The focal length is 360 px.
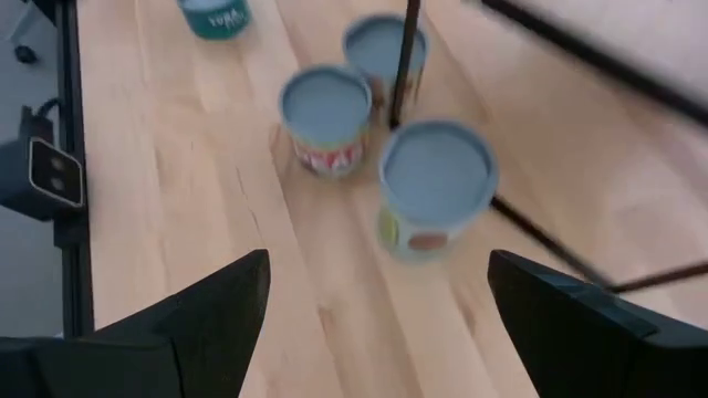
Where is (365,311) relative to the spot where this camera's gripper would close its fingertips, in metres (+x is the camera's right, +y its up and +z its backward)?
(-0.001, -0.056, -0.134)

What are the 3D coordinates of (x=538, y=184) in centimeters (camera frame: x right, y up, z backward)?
(14.6, 1.3, -27.8)

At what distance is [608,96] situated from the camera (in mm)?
310

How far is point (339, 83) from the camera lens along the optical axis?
0.256 meters

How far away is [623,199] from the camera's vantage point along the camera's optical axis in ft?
0.888

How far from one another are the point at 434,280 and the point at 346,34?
19.1cm

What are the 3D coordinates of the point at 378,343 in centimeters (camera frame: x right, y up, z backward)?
(1.8, -9.4, -23.5)

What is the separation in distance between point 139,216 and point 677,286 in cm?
39.1

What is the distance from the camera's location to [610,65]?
5.63 inches

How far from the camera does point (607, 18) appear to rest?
1.139ft

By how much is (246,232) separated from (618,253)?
0.271 m

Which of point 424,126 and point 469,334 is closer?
point 424,126

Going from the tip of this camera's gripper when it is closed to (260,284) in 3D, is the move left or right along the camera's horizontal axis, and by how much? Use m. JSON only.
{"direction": "left", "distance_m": 0.034}

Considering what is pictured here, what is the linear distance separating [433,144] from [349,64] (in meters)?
0.100

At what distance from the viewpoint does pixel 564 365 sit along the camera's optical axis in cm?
7.6

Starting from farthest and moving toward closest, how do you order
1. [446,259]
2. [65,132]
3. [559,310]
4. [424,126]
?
[65,132] > [446,259] > [424,126] > [559,310]

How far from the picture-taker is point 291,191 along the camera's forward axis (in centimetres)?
28.0

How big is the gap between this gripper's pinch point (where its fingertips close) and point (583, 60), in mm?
122

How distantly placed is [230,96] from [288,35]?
8.6cm

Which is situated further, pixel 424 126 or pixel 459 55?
pixel 459 55

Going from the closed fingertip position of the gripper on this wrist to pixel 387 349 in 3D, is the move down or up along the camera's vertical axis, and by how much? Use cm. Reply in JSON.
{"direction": "down", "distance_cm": 7.9}

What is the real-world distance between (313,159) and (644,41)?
13.19 inches

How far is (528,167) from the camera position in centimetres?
28.4

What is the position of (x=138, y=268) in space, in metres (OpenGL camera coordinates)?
(-0.154, -0.049, -0.258)

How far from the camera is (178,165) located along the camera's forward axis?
0.291 meters

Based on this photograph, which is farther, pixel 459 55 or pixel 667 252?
pixel 459 55

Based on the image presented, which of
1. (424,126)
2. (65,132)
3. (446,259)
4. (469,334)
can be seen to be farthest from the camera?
(65,132)
